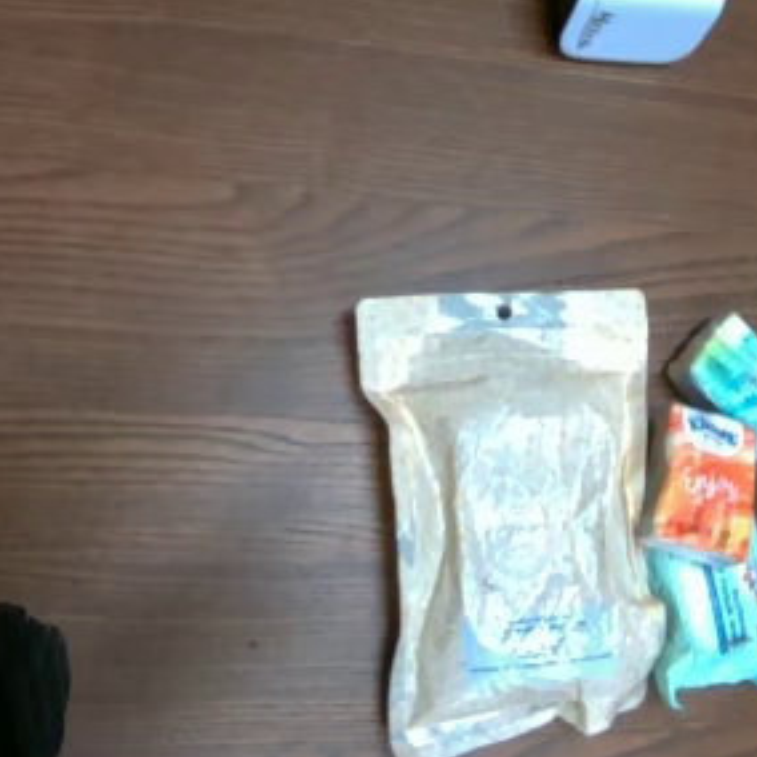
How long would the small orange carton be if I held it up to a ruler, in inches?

2.9 inches.

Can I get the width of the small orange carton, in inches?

1.9 inches.

